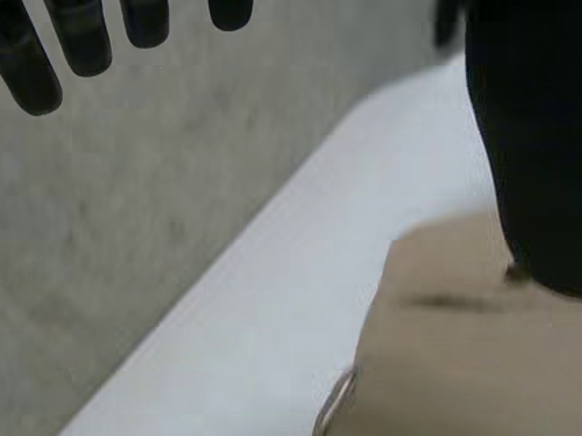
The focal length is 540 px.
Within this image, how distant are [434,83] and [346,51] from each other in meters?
0.223

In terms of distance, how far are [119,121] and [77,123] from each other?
5.4cm

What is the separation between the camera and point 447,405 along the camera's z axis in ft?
0.953

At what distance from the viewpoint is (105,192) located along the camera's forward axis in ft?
2.083

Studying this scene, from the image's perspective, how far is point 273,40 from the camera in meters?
0.835

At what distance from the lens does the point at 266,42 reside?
824 mm

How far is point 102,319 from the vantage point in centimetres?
61.6

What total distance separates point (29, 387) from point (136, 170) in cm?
28.1

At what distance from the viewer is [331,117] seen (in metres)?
0.898

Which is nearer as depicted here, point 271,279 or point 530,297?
point 530,297

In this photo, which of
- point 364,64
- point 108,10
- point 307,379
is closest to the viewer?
point 307,379

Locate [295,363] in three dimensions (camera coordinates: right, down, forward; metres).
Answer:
(0.003, 0.112, 0.414)

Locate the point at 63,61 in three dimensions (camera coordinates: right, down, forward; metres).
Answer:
(-0.270, -0.186, 0.615)

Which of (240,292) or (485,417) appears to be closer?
(485,417)

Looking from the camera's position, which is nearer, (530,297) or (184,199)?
(530,297)

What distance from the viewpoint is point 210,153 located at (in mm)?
738

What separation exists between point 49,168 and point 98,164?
59 millimetres

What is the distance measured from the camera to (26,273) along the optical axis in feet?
1.858

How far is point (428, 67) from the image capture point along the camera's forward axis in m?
1.088

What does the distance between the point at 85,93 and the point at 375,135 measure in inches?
15.04

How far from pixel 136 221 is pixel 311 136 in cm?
33.3

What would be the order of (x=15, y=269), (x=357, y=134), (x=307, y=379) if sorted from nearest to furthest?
(x=307, y=379) → (x=15, y=269) → (x=357, y=134)

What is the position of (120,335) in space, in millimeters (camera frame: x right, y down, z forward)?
(-205, 142, 628)
